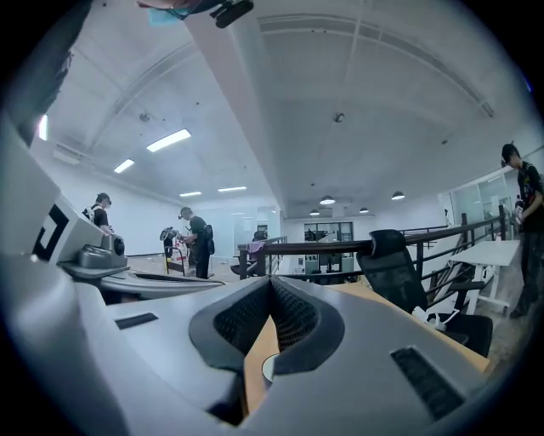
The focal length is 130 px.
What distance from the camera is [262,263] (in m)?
0.935

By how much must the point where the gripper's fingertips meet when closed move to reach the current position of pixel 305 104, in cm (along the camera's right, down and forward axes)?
(64.2, -220.7, 187.6)

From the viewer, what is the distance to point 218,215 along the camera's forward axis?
5.537 meters

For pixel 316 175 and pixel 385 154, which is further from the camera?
pixel 316 175

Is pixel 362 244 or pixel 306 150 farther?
pixel 306 150

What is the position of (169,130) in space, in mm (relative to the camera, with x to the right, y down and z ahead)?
(-2562, -2101, 2309)

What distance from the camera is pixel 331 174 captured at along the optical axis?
165.92 inches

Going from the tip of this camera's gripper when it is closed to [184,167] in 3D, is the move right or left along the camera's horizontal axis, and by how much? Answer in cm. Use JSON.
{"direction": "left", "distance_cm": 304.8}

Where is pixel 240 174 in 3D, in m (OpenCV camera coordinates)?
(-1.208, -1.524, 4.523)

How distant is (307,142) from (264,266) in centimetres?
317.9

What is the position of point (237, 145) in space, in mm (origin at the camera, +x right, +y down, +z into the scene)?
(-974, -1940, 3213)

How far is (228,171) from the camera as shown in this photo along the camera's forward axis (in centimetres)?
433.7

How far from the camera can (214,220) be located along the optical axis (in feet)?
18.025

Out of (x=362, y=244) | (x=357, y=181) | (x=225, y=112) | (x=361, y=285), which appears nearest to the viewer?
(x=361, y=285)

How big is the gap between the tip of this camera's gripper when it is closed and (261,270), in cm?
90.3

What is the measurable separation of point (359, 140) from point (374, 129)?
0.487 m

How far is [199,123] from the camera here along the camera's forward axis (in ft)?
7.684

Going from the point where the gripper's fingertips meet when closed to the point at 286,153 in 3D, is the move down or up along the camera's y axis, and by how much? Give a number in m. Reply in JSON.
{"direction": "up", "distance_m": 1.782}

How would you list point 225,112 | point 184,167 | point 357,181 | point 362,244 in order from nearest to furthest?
point 362,244, point 225,112, point 184,167, point 357,181

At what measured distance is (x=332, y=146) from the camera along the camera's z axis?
3.012 m

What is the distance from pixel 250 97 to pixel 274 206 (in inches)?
185.96

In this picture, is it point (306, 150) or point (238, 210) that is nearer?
point (306, 150)

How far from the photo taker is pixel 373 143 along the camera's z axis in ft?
8.636

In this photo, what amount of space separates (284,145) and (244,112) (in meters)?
2.291

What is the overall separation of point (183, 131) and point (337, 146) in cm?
357.4

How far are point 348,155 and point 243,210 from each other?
446.0 centimetres

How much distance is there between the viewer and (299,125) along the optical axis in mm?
2490
